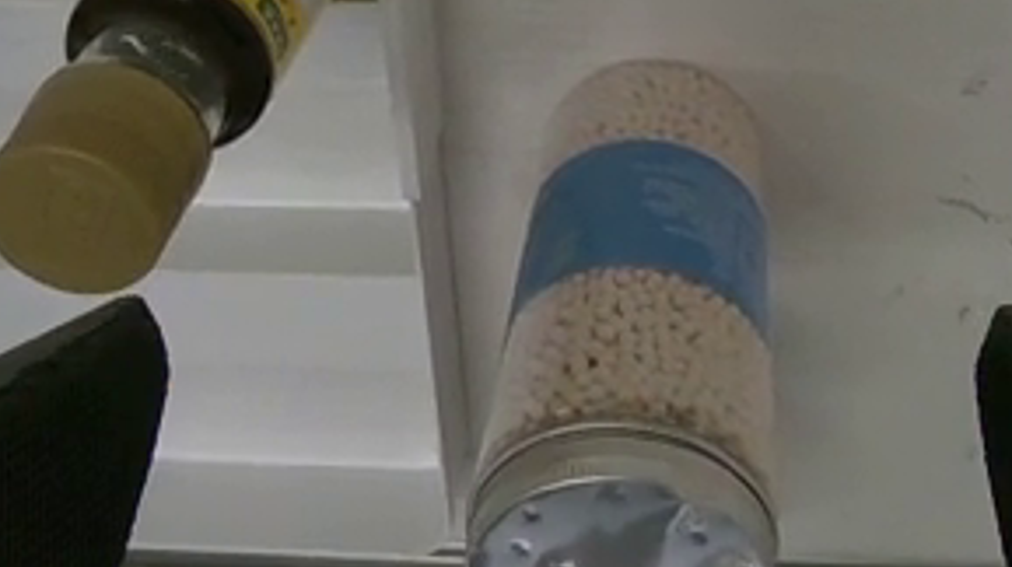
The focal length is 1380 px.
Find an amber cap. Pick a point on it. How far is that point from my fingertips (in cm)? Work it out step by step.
Where the fingertips would meet: pixel (566, 331), depth ≈ 14.9 cm
Amber cap: pixel (99, 173), depth ≈ 19.8 cm
Ahead = object depth − fingertip depth = 19.8 − 14.9 = 4.9 cm
Right of the fingertips ≈ -7.0 cm
Down from the fingertips ≈ -1.7 cm
Distance = √(ahead² + right² + down²) = √(4.9² + (-7.0)² + (-1.7)²) = 8.7 cm
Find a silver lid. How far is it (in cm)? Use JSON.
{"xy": [618, 540], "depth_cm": 24.4}
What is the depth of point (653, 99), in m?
0.346
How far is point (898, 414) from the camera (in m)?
0.422
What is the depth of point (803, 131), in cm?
36.9
